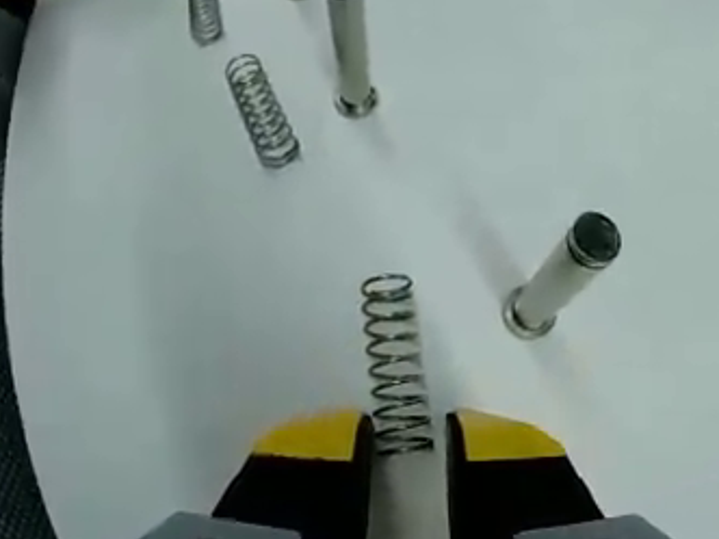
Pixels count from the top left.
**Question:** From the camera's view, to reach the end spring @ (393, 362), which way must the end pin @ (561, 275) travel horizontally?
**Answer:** Left.

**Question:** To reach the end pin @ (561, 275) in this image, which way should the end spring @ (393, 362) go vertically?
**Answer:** Up.

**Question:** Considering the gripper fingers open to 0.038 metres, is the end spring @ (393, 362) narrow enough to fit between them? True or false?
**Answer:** True.

